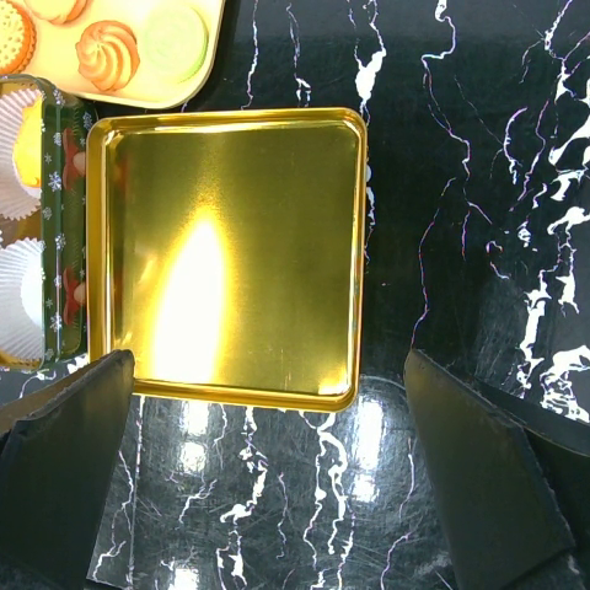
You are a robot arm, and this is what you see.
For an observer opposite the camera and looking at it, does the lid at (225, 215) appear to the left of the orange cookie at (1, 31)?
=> Yes.
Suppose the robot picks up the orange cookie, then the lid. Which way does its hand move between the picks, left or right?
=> Right.
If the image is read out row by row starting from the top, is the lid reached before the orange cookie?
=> No.
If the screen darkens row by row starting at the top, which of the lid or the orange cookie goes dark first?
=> The orange cookie.
